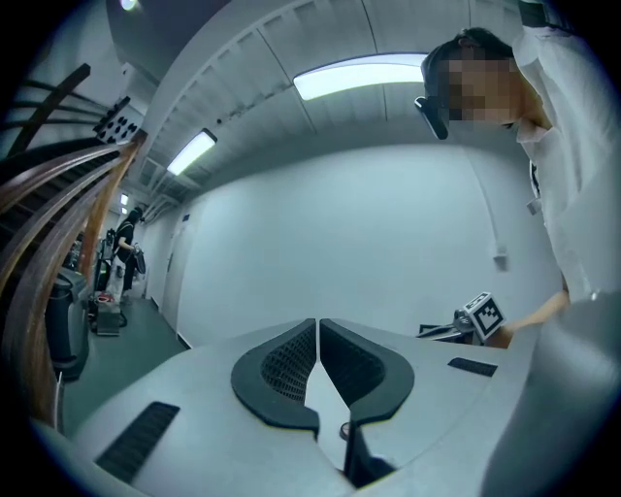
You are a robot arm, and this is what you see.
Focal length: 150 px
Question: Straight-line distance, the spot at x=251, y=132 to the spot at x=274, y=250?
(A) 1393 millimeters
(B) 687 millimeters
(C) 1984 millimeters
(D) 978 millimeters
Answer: A

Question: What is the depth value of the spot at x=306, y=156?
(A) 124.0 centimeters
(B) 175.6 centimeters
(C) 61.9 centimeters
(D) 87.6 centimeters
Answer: A

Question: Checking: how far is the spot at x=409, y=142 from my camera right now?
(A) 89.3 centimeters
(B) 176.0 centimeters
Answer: A

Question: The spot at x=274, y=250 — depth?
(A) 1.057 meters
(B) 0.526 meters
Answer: A

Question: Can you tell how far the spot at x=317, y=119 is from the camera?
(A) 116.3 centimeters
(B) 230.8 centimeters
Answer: A

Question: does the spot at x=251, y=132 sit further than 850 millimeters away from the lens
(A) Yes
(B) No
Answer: A

